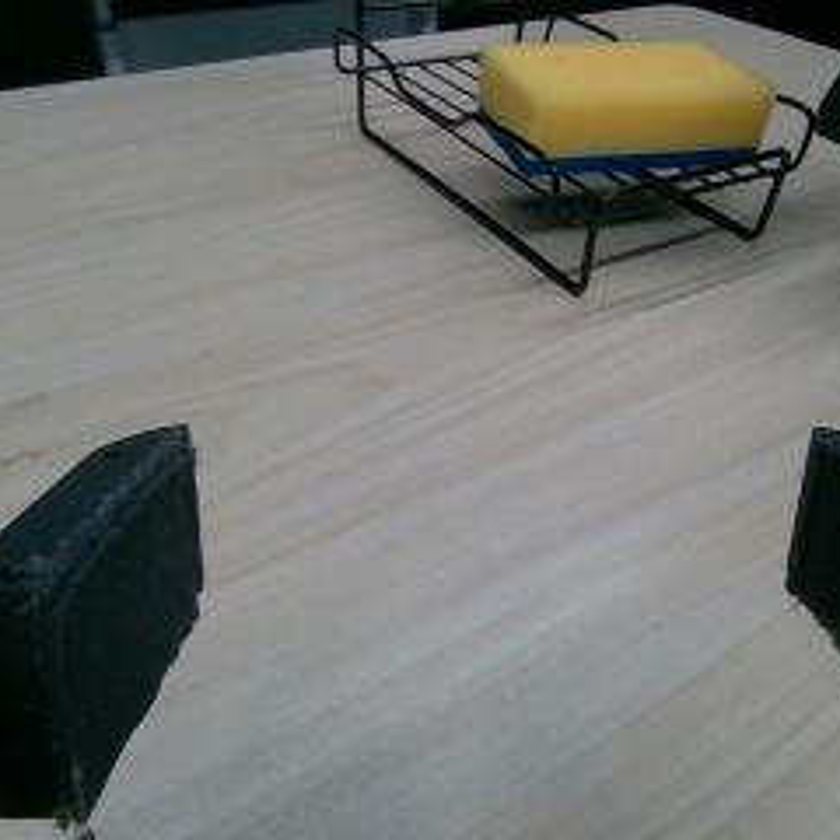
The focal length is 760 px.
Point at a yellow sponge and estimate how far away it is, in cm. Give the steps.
Position in the image: (614, 96)
Edge pixels: (481, 99), (771, 99)
Span in pixels = 771 - 481 = 290 px
Physical span ~ 12.2 cm
Depth = focal length * physical span / span in pixels = 760 * 12.2 / 290 = 32.0 cm
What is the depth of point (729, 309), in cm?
30.9
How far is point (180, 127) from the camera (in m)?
0.425
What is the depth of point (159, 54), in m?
1.496
